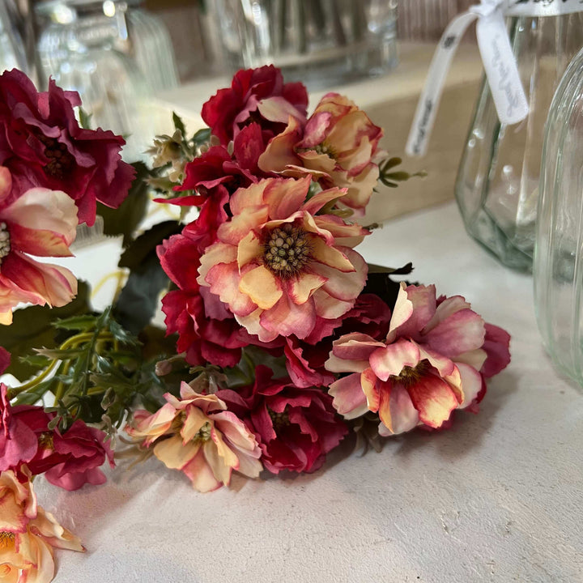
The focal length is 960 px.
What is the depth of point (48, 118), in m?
0.29
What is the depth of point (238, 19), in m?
0.52
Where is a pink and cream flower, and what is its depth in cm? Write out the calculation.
Location: (415, 363)
Edges: (334, 402), (491, 327)
Apparent span = sqrt((491 - 334)**2 + (402 - 327)**2) = 174 px
True span ~ 5.5 cm
Distance = focal length * true span / apparent span = 960 * 5.5 / 174 = 30.3 cm
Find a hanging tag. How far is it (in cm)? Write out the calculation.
Location: (436, 84)
Edges: (411, 154), (465, 13)
Apparent span = sqrt((465 - 411)**2 + (154 - 13)**2) = 151 px
True span ~ 6.6 cm
Distance = focal length * true span / apparent span = 960 * 6.6 / 151 = 42.0 cm
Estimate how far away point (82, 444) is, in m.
0.30
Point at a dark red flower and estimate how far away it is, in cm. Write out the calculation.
Location: (197, 308)
Edges: (168, 240), (221, 364)
Apparent span = sqrt((221 - 168)**2 + (364 - 240)**2) = 135 px
True span ~ 4.3 cm
Distance = focal length * true span / apparent span = 960 * 4.3 / 135 = 30.6 cm
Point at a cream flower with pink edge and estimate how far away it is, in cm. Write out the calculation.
Location: (284, 259)
Edges: (252, 185), (313, 327)
Apparent span = sqrt((313 - 252)**2 + (327 - 185)**2) = 155 px
True span ~ 4.7 cm
Distance = focal length * true span / apparent span = 960 * 4.7 / 155 = 29.1 cm
